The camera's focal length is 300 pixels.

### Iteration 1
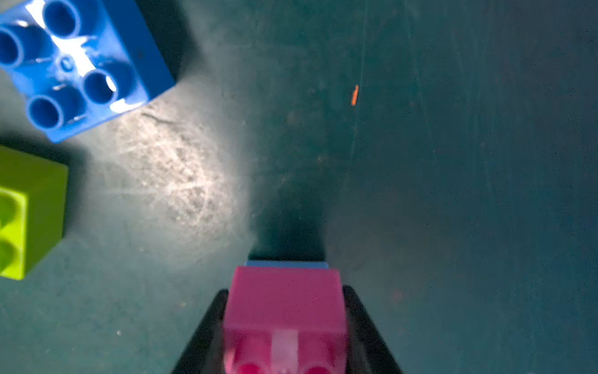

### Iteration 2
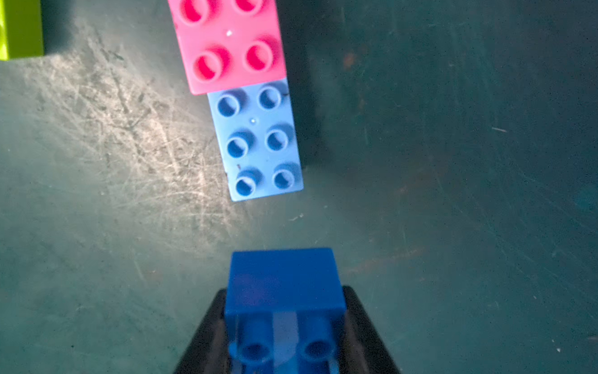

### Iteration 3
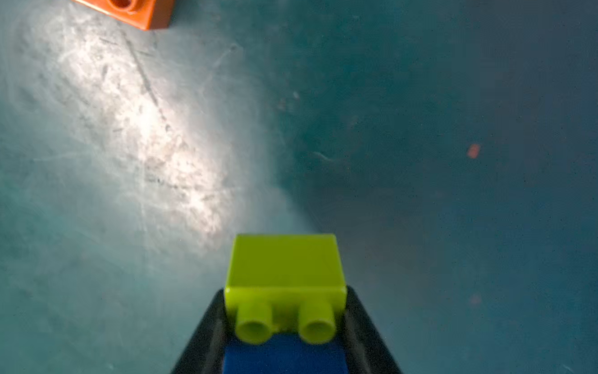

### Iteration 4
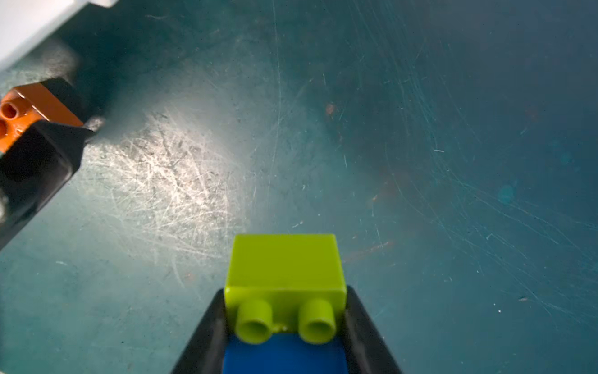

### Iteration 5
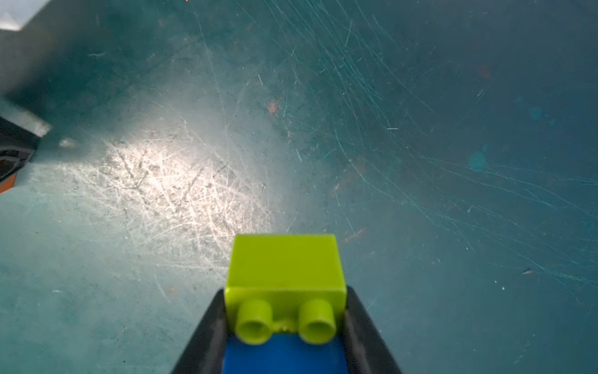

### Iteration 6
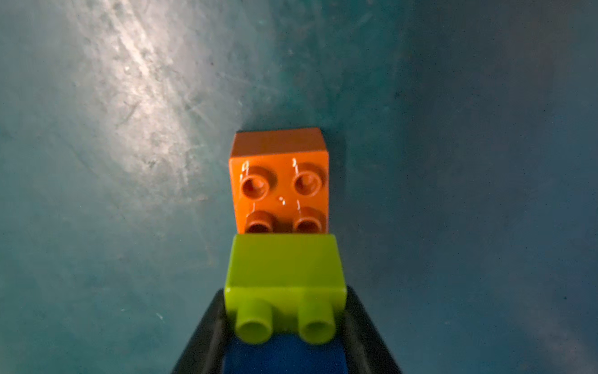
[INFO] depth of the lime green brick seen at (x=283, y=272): 8.6 cm
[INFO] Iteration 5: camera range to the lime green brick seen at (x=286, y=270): 8.7 cm
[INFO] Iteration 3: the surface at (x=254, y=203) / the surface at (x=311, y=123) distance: 4.1 cm
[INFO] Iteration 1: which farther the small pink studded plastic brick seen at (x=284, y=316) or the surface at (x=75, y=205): the surface at (x=75, y=205)
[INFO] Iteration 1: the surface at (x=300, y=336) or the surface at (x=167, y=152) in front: the surface at (x=300, y=336)
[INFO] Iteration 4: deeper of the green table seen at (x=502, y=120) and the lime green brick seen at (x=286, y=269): the green table
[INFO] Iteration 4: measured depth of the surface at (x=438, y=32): 18.1 cm
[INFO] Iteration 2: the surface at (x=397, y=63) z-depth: 13.6 cm
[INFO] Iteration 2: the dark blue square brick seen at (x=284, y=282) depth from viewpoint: 8.7 cm
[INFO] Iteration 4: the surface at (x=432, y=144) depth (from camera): 20.7 cm
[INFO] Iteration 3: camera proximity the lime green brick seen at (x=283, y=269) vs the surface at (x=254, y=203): the lime green brick seen at (x=283, y=269)
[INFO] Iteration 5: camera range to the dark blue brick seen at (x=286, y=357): 8.7 cm
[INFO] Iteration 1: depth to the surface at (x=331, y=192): 11.2 cm
